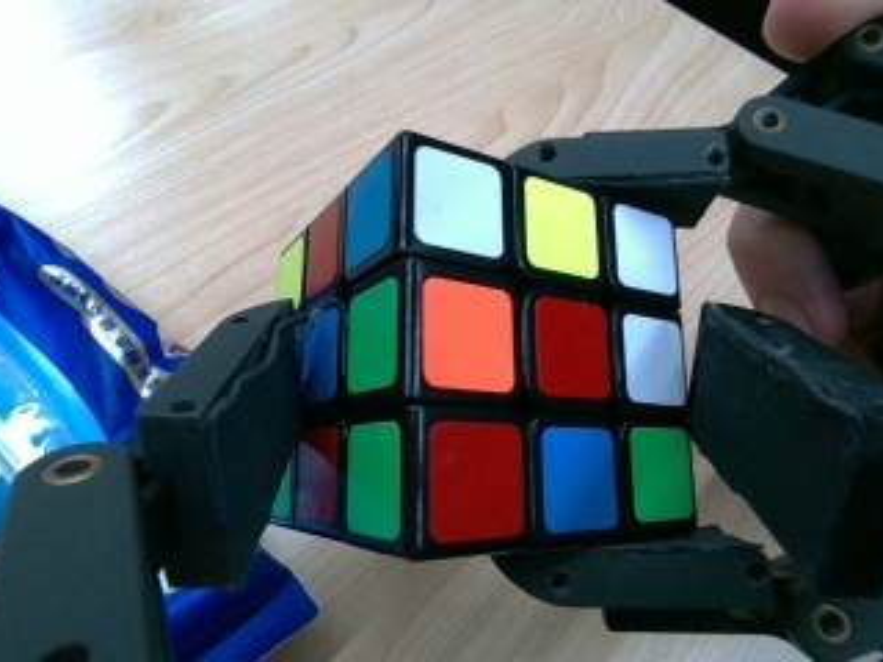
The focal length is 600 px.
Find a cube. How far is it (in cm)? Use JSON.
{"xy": [481, 282], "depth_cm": 8.9}
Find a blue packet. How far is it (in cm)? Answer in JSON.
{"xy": [12, 362], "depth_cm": 17.2}
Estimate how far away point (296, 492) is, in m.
0.101
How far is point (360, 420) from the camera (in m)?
0.086
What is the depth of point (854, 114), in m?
0.116
